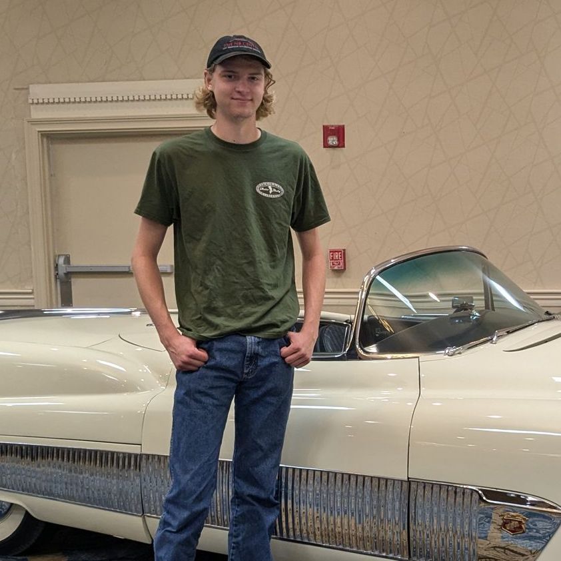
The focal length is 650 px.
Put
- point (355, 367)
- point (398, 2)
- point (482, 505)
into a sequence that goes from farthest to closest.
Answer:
point (398, 2) > point (355, 367) > point (482, 505)

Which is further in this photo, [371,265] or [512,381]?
[371,265]

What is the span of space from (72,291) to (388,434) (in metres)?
3.77

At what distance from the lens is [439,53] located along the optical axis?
4.37m

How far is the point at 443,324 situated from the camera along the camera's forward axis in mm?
2055

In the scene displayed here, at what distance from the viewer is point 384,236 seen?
4.57 m

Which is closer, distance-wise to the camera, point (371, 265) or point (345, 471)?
point (345, 471)

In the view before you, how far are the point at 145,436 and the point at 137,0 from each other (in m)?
3.70

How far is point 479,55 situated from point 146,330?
10.2 ft

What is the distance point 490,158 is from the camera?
4.39 m

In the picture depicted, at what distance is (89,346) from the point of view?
7.47 feet

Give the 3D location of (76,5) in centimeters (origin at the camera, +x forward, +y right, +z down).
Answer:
(469, -148, -199)

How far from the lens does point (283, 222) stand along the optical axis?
1.59m

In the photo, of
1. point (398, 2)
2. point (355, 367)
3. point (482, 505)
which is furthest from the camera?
point (398, 2)

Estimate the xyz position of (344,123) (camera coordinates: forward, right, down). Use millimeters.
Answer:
(4523, 445, -1098)

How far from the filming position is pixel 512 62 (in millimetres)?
4301

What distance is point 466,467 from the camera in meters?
1.57

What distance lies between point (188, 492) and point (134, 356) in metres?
0.79

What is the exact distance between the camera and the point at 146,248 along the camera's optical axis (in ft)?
5.26

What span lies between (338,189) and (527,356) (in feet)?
9.54

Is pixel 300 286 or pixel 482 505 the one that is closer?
pixel 482 505

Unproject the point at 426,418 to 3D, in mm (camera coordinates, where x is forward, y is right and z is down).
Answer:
(1676, 377, 358)

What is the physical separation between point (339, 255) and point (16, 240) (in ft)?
7.96
